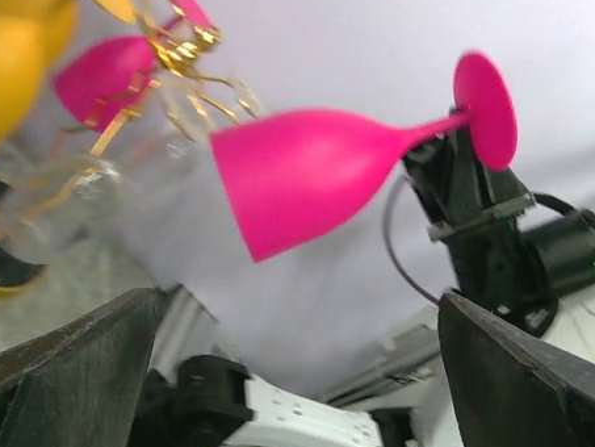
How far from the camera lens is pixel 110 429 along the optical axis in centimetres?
12.1

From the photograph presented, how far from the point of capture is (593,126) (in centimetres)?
74.0

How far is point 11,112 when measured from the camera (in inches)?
14.42

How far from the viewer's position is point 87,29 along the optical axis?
674 millimetres

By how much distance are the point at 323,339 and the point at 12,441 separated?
0.794 m

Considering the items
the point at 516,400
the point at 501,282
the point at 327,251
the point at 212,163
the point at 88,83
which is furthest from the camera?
the point at 327,251

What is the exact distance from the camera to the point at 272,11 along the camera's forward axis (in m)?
0.658

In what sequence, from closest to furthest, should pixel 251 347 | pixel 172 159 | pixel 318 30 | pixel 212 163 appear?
pixel 172 159, pixel 318 30, pixel 212 163, pixel 251 347

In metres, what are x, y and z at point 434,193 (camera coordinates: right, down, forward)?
(0.106, -0.023, 0.401)

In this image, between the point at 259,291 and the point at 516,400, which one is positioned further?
the point at 259,291

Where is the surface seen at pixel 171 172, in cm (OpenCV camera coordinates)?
(-9.6, -3.8, 39.4)

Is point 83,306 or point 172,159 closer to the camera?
point 172,159

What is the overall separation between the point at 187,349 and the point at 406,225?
0.370 metres

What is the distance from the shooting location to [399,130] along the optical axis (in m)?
0.304

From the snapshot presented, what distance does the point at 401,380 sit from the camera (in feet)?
2.658

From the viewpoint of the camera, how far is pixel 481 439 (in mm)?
114

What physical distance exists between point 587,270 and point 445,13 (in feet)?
1.292

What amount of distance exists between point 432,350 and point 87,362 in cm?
74.8

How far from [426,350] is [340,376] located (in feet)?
0.552

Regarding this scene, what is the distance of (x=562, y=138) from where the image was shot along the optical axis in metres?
0.745

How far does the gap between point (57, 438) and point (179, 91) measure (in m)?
0.317

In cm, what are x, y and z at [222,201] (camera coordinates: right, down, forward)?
(-10.9, -3.1, 75.6)
